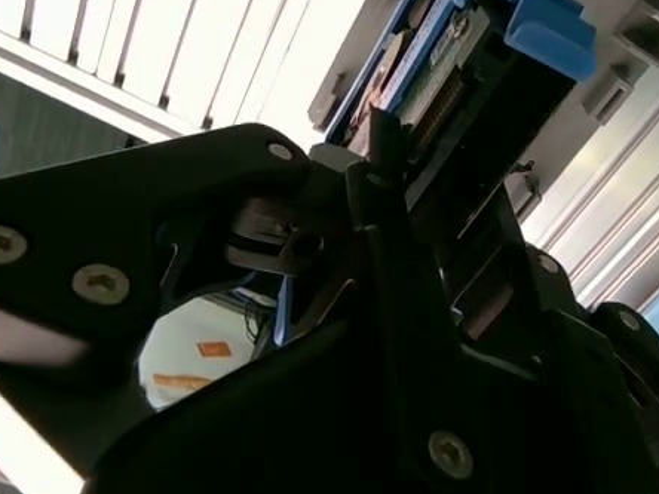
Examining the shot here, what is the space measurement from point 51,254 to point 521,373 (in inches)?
2.70

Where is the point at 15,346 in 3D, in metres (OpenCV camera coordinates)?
(-0.035, 0.011, 0.070)

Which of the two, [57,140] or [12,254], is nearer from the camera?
[12,254]

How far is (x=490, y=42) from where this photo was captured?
4.74 inches

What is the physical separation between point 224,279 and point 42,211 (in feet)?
0.12

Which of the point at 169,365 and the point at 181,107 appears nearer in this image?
the point at 181,107

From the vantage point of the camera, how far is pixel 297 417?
71 millimetres

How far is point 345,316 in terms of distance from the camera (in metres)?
0.09

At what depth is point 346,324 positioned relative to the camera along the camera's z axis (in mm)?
88

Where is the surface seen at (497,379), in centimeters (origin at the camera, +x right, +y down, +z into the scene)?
(2.5, 2.0, 8.7)

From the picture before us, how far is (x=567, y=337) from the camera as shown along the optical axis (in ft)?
0.31

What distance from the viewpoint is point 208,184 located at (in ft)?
0.32

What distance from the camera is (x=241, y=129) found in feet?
0.37

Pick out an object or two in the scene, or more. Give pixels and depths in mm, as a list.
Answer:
- disk (480, 48): 122 mm

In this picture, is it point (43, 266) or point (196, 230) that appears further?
point (196, 230)

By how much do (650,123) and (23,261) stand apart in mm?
478

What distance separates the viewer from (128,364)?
0.07m
